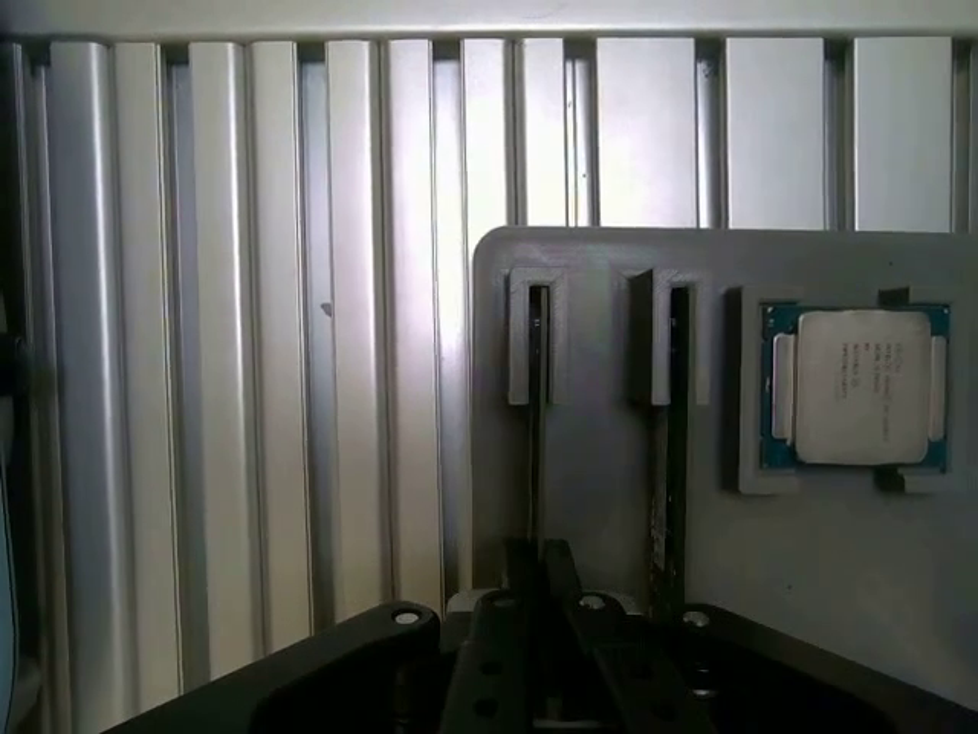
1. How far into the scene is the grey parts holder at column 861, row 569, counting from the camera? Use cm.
About 17.5 centimeters.
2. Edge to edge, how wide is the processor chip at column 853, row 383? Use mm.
Roughly 50 millimeters.
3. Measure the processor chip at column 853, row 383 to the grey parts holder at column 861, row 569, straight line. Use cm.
Close to 5.8 centimeters.
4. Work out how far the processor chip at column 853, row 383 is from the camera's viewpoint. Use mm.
Its depth is about 161 millimeters.
